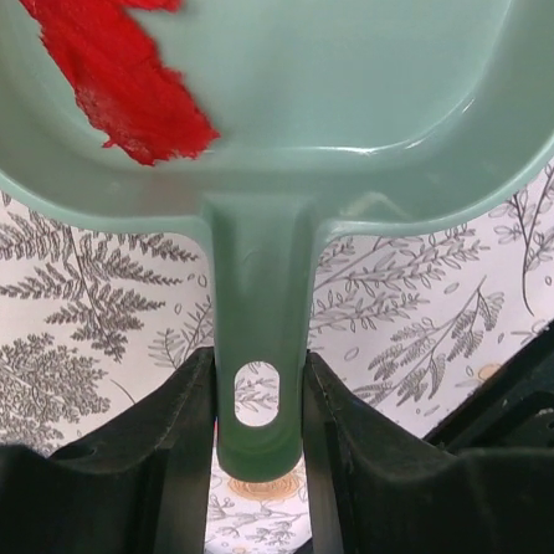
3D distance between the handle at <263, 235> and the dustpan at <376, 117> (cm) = 4.5
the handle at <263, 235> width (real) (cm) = 2.5
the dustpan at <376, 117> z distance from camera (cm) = 12.8
